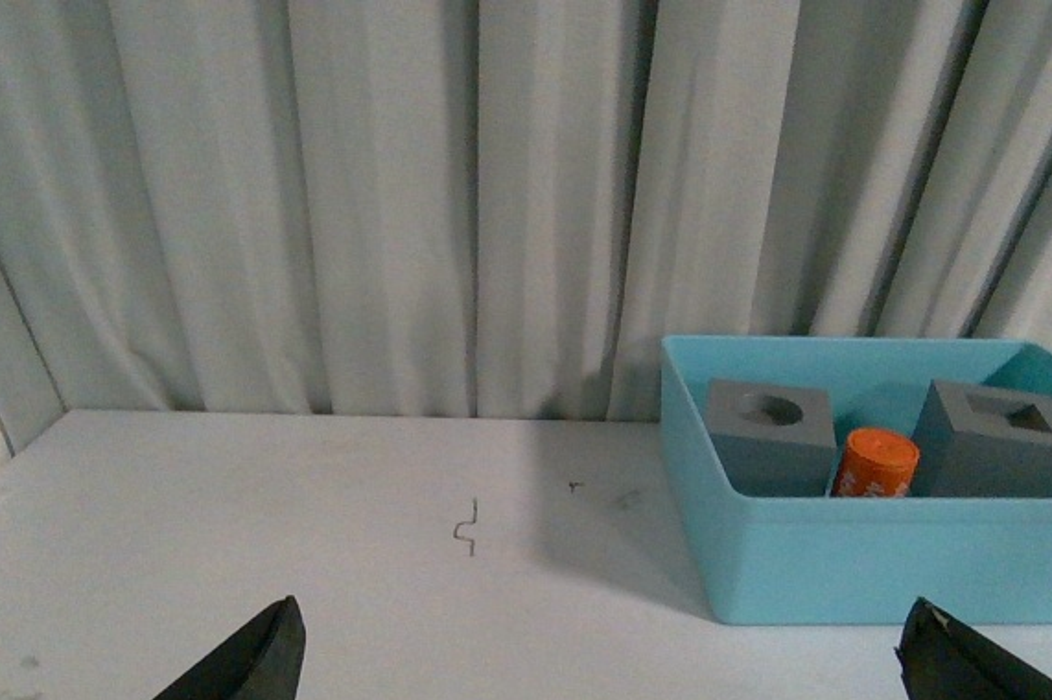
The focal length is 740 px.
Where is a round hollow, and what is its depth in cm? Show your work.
Position in the image: (769, 409)
Edges: (737, 408), (802, 408)
Apparent size = 802 - 737 = 65 px
Real size ≈ 4.6 cm
Depth = focal length · real size / apparent size = 740 · 4.6 / 65 = 52.4 cm
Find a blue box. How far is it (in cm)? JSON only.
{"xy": [782, 560], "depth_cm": 42.6}
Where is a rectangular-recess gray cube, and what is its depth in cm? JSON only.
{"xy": [990, 441], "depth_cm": 50.8}
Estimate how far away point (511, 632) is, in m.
0.457
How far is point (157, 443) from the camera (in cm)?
63.9
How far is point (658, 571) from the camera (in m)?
0.508
